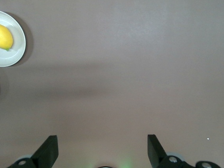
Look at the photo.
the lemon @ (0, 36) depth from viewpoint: 19.8 inches
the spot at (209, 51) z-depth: 22.8 inches
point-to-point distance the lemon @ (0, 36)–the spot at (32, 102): 10.5 inches
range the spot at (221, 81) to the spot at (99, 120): 20.4 inches
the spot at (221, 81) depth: 23.9 inches
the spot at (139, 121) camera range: 25.3 inches
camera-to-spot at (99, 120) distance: 25.2 inches
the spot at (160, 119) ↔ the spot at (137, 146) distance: 6.2 inches
